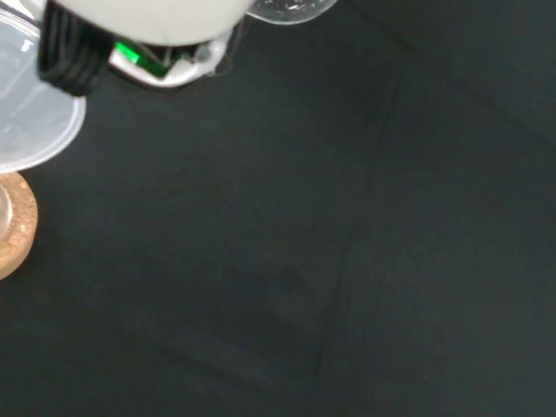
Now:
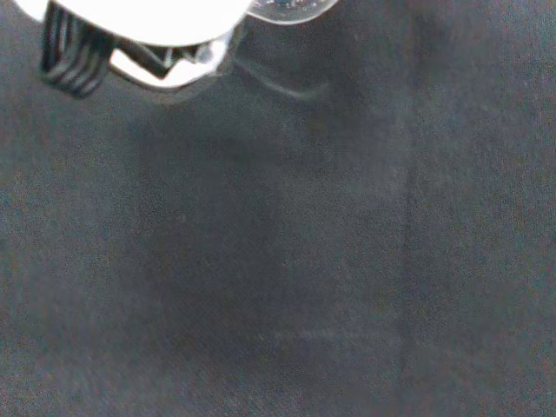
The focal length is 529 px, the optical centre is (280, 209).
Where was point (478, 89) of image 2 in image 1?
[359, 306]
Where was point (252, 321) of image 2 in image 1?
[275, 374]
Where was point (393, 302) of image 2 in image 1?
[316, 377]
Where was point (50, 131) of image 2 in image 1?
[225, 298]
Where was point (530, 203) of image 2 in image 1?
[365, 352]
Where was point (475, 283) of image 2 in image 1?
[342, 376]
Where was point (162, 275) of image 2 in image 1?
[252, 354]
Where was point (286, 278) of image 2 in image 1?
[287, 362]
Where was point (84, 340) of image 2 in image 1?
[229, 370]
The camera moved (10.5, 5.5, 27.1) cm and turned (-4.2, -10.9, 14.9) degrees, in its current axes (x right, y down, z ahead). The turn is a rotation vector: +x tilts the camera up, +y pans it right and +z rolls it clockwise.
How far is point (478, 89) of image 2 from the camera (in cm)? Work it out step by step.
Match in image 1: (359, 306)
Lens distortion: small
Corrected for the turn = (359, 306) rotated by (4.2, 10.9, -14.9) degrees = (483, 233)
Parallax in y = 233 − 89 = 144 px
Pixels from centre = 233 − 209 = 24 px
Depth = (focal length × move down − pixels from centre × move ahead) ÷ parallax = (529 × 5.5 − 24 × 27.1) ÷ 144 = (2909.5 − 650.4) ÷ 144 = 2259.1 ÷ 144 = 15.7 cm
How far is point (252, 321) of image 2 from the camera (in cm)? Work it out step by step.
Match in image 1: (275, 374)
Lens distortion: small
Corrected for the turn = (275, 374) rotated by (4.2, 10.9, -14.9) degrees = (413, 319)
Parallax in x = 413 − 252 = 161 px
Pixels from centre = 413 − 280 = 133 px
Depth = (focal length × move right − pixels from centre × move ahead) ÷ parallax = (529 × 10.5 − 133 × 27.1) ÷ 161 = (5554.5 − 3604.3) ÷ 161 = 1950.2 ÷ 161 = 12.1 cm
